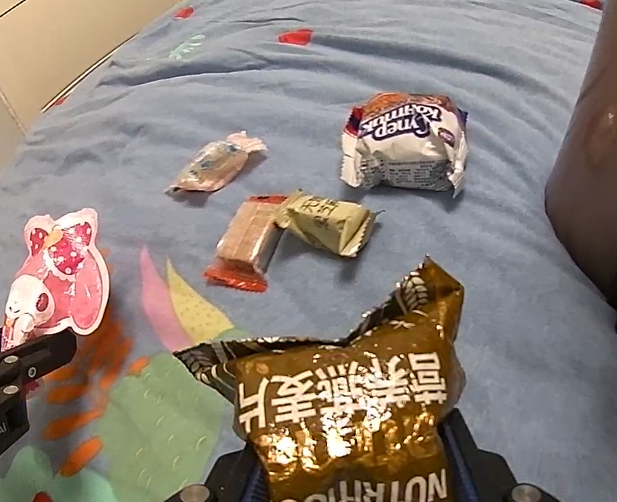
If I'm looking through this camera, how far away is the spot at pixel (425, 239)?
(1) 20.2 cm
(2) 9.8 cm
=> 1
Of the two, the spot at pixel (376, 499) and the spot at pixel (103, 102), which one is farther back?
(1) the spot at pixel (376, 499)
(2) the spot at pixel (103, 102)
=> 2
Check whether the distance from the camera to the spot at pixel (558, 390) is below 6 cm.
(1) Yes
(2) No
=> 2
